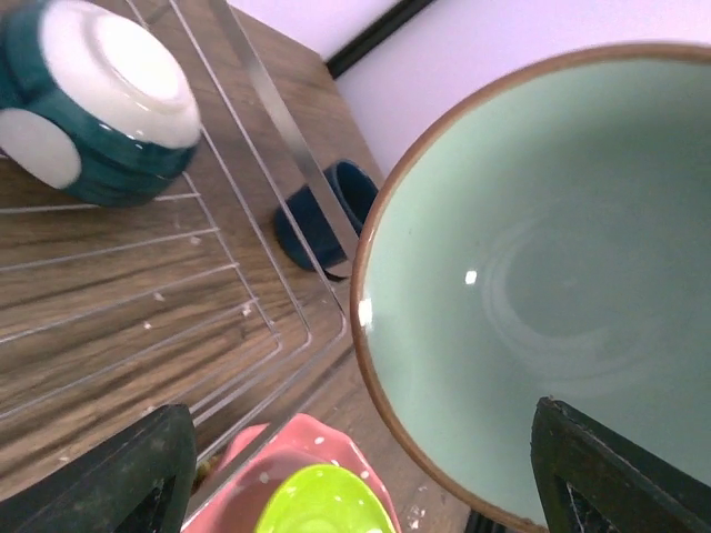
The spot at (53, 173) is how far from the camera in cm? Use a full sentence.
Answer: From the lens, the spot at (53, 173) is about 22.3 centimetres away.
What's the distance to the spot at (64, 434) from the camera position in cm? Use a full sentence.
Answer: From the lens, the spot at (64, 434) is about 20.8 centimetres away.
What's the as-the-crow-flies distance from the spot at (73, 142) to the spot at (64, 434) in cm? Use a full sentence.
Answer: The direct distance between the spot at (73, 142) and the spot at (64, 434) works out to 14.3 centimetres.
